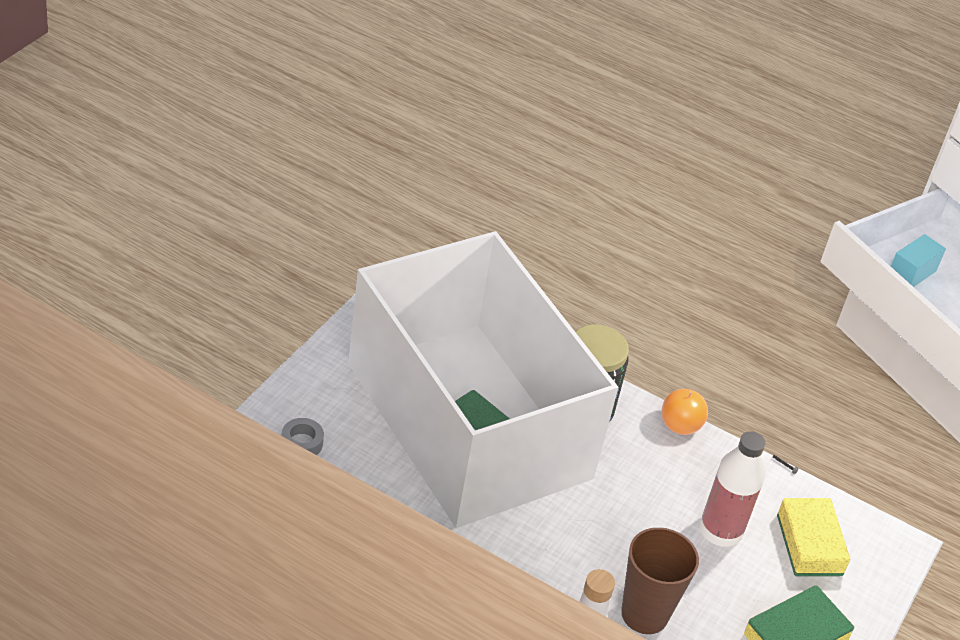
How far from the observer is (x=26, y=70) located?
11.889ft

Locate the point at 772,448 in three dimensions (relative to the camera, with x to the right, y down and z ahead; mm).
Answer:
(539, 237, 3103)

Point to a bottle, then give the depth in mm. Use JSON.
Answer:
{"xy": [734, 492], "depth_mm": 2009}

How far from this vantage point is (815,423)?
3.16m

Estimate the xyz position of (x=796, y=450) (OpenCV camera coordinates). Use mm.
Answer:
(585, 241, 3107)

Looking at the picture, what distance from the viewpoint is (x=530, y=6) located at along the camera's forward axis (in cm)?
404.7

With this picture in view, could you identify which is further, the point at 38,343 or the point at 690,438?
the point at 690,438

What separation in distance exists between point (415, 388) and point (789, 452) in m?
1.25

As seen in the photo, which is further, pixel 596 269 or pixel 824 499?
pixel 596 269

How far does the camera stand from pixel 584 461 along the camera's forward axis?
6.854ft

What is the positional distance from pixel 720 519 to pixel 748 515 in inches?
1.35

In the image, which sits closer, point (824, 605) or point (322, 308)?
point (824, 605)

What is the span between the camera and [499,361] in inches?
88.73

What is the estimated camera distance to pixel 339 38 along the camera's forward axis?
12.643 feet

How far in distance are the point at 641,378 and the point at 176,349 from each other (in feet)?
2.86

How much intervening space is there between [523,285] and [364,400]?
0.835 feet

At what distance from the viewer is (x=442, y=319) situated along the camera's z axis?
2.25 metres

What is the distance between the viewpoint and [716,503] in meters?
2.04
